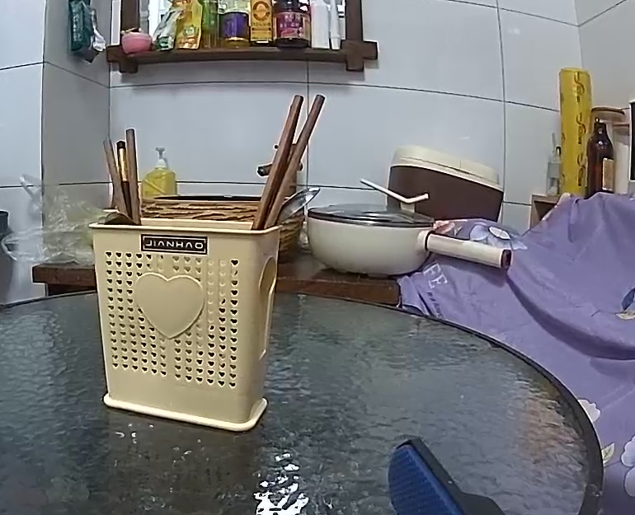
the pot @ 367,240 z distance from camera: 1.0 metres.
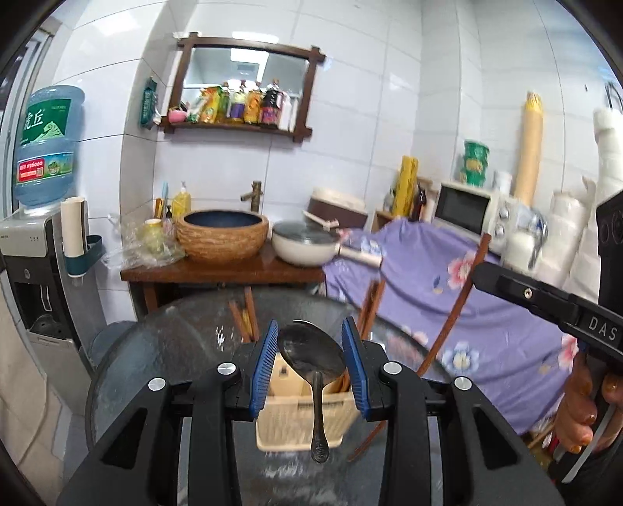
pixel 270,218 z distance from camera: 1.2 metres.
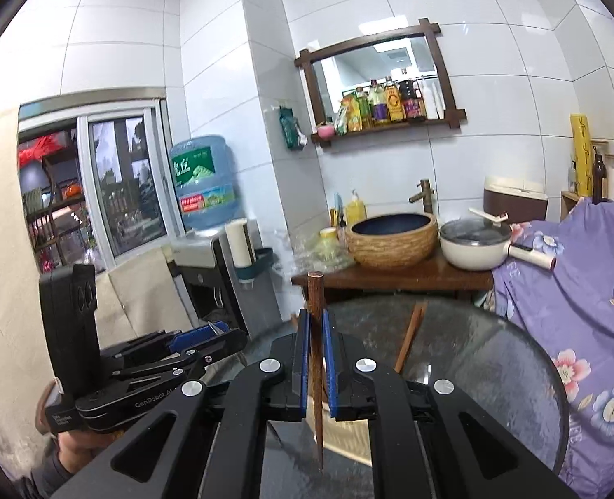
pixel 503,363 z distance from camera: 0.4 metres.
